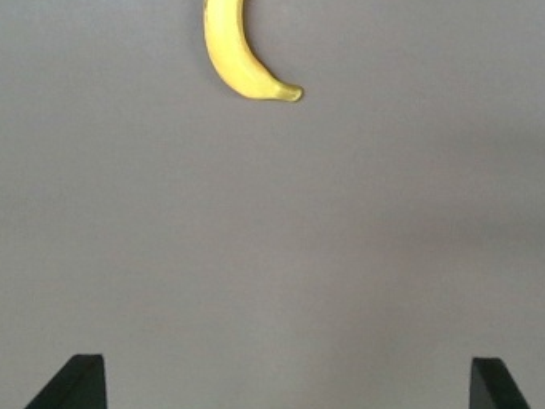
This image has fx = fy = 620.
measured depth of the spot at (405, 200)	65.4 cm.
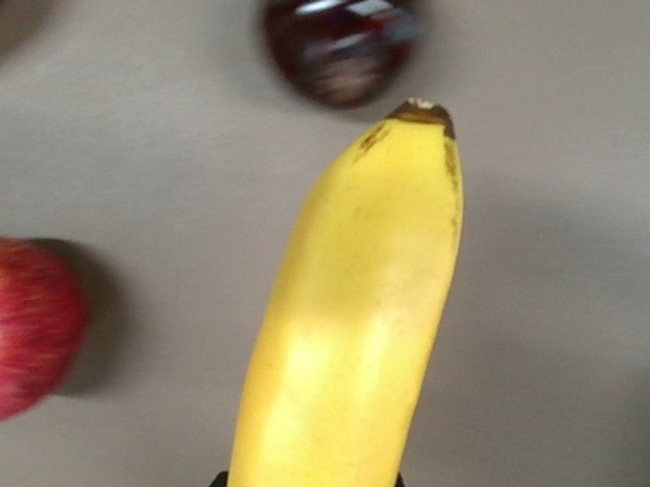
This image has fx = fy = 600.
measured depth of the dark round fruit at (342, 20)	21.4 cm.
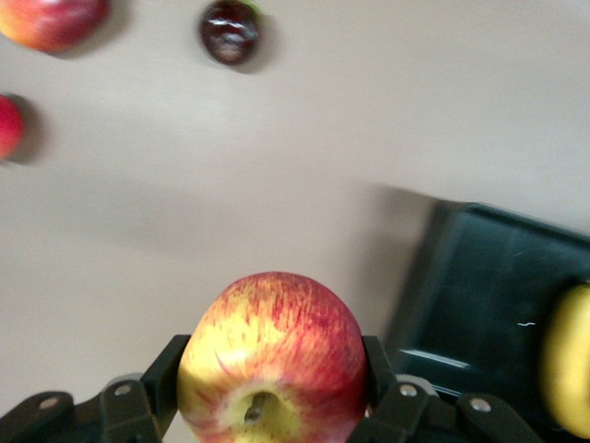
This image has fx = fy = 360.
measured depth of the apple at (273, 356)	11.1 cm.
